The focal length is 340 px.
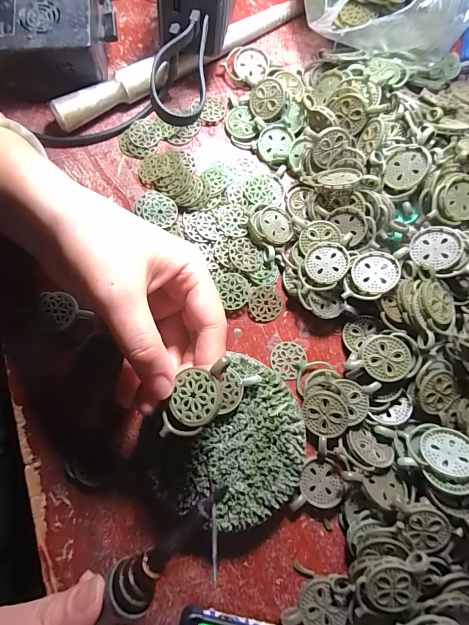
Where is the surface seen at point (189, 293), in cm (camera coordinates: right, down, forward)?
(-2.5, -1.1, 18.4)

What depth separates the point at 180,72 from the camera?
266 millimetres

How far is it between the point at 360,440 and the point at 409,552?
2.38 inches

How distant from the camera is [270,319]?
252 millimetres

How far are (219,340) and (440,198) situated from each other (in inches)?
6.92

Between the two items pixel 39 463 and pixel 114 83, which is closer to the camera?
pixel 39 463

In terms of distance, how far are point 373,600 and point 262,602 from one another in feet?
0.214

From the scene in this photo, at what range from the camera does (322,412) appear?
0.770ft

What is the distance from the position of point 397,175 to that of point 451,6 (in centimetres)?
11.2

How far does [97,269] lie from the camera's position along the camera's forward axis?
0.154 metres

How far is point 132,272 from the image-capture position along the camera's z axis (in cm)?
16.3

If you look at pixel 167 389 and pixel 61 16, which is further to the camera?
pixel 61 16

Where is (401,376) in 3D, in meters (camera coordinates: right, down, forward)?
(0.105, 0.039, 0.230)

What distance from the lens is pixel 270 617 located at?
0.224m

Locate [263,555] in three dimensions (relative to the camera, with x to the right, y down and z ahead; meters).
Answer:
(0.017, 0.153, 0.230)

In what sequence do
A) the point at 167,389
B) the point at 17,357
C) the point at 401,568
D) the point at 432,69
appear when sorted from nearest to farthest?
the point at 167,389 < the point at 401,568 < the point at 17,357 < the point at 432,69

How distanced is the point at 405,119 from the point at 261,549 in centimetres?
31.1

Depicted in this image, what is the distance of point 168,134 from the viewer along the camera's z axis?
26.3 centimetres

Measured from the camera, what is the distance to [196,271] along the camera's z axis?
18.3 cm

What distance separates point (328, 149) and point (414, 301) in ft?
0.417

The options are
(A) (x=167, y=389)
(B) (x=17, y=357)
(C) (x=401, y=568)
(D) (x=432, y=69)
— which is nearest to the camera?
(A) (x=167, y=389)

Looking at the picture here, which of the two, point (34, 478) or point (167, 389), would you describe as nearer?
point (167, 389)

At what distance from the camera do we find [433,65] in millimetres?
290
